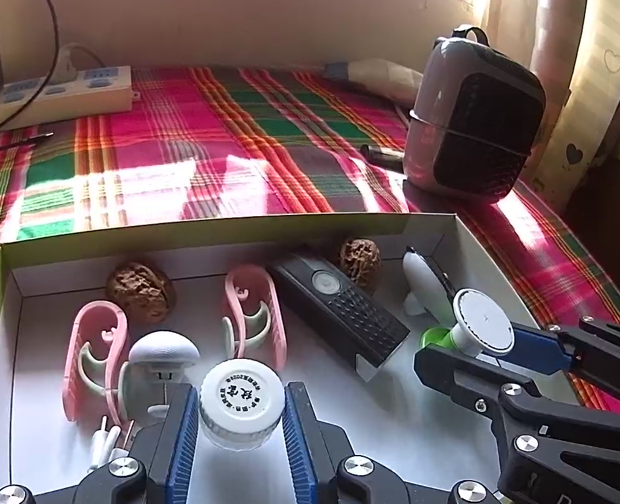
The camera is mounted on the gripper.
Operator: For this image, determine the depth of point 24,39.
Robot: 0.285 meters
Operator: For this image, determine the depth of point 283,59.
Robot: 0.472 meters
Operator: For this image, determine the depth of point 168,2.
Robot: 0.353 meters
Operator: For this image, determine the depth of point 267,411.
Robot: 0.105 meters
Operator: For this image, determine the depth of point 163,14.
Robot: 0.360 meters
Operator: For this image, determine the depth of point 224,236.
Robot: 0.164 meters
